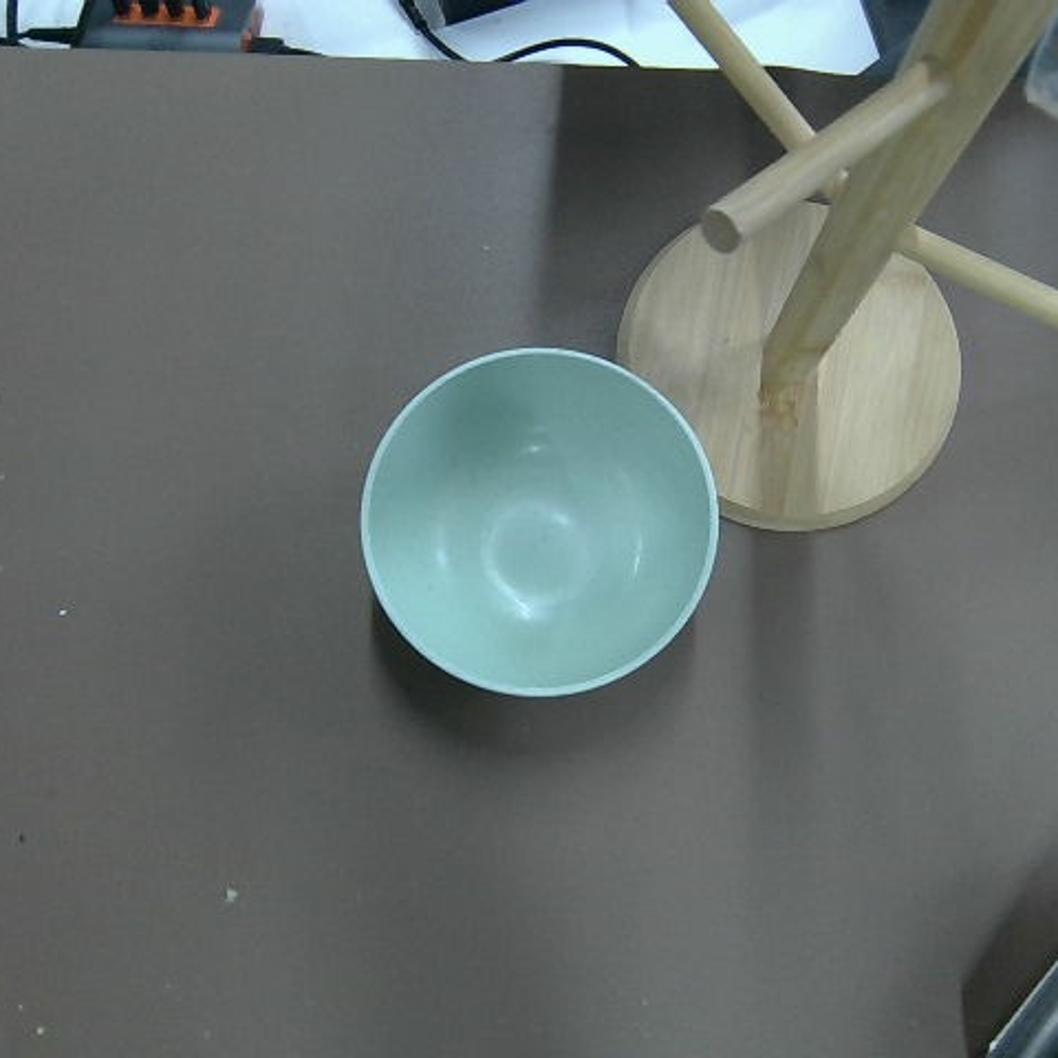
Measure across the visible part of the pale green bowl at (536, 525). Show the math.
Real size ~ 13.5 cm
Opposite edges: (360, 523), (717, 523)
Apparent size = 717 - 360 = 357 px
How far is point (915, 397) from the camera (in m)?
0.45
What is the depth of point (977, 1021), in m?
0.40
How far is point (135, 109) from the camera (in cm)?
48.5
